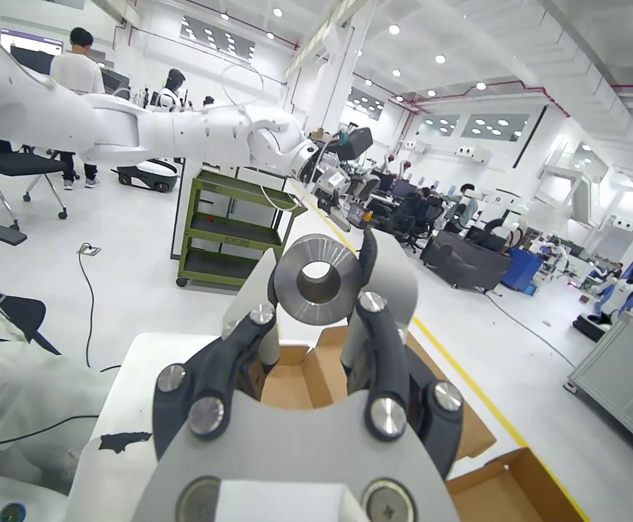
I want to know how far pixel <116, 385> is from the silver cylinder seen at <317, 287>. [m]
~0.58 m

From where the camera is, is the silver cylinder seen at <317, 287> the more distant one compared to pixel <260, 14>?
No

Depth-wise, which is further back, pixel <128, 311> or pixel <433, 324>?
Pixel <433, 324>

